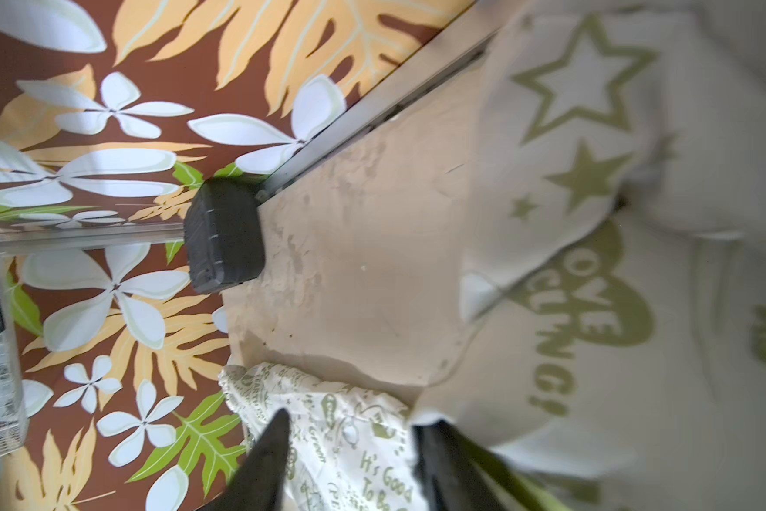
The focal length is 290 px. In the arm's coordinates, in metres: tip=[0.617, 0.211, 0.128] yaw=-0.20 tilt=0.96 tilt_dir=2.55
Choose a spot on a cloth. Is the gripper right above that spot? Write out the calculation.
Cloth: pixel (352, 460)
Going straight down, the gripper lands at: (511, 340)
Gap right in the picture ≈ -0.109 m
Gap up in the picture ≈ -0.130 m
Picture right, in the arm's axes = (cos(yaw), sin(yaw)) = (cos(-0.20), sin(-0.20)) = (0.980, -0.199)
Picture up, in the arm's axes = (-sin(yaw), cos(yaw)) = (0.199, 0.980)
Move = gap right * picture right + gap up * picture up = -0.109 * (0.980, -0.199) + (-0.130) * (0.199, 0.980) = (-0.133, -0.106) m
New position = tip + move = (0.617, 0.211) + (-0.133, -0.106) = (0.484, 0.105) m
Distance to move = sqrt((-0.133)^2 + (-0.106)^2) = 0.170 m
Lined up (within 0.02 m)? 0.170 >= 0.02, so no
